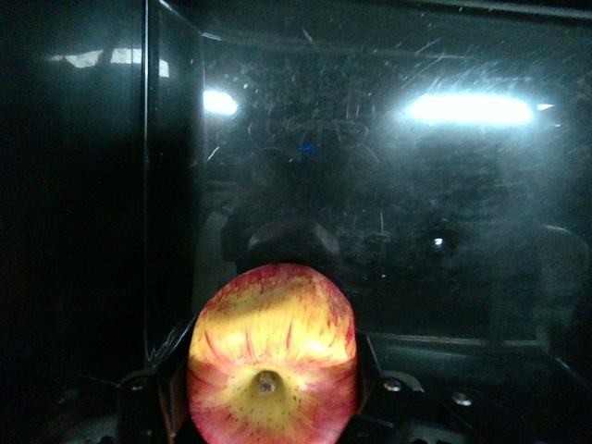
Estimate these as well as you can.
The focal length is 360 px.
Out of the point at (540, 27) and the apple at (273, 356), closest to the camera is the apple at (273, 356).
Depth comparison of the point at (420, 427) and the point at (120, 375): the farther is the point at (120, 375).
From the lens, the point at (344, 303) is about 15.0 cm away.
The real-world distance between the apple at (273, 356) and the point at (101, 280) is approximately 12.2 cm.
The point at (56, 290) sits 19.6 cm from the camera.
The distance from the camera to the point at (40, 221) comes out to 18.6 cm.
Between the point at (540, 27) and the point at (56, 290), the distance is 26.9 cm.
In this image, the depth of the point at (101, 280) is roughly 19.2 cm.
